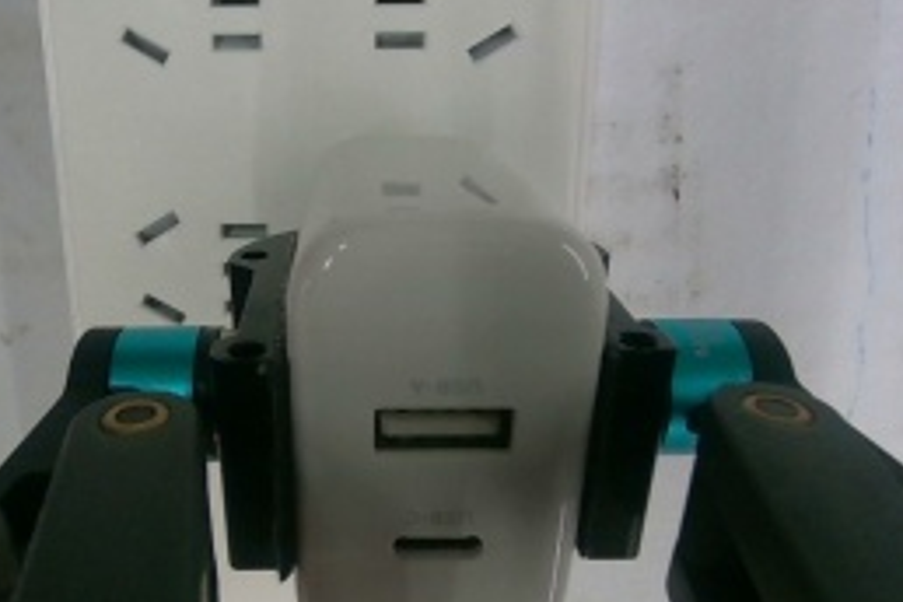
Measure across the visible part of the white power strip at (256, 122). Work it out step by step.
Physical span: about 8.4 cm
Edge pixels: (54, 122), (586, 122)
Span in pixels = 586 - 54 = 532 px
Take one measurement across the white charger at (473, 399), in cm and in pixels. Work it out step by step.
Physical span: about 3.2 cm
Edge pixels: (295, 399), (593, 399)
Span in pixels = 593 - 295 = 298 px
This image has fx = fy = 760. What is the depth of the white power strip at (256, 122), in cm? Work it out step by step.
Distance = focal length * physical span / span in pixels = 760 * 8.4 / 532 = 12.0 cm
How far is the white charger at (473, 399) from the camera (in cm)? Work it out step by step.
Distance = focal length * physical span / span in pixels = 760 * 3.2 / 298 = 8.2 cm
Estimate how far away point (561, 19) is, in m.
0.12
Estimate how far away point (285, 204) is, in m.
0.12
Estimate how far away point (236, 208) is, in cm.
12.4
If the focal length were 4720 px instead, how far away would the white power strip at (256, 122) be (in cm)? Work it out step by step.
Distance = focal length * physical span / span in pixels = 4720 * 8.4 / 532 = 74.5 cm
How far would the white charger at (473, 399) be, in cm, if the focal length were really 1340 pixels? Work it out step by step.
Distance = focal length * physical span / span in pixels = 1340 * 3.2 / 298 = 14.4 cm
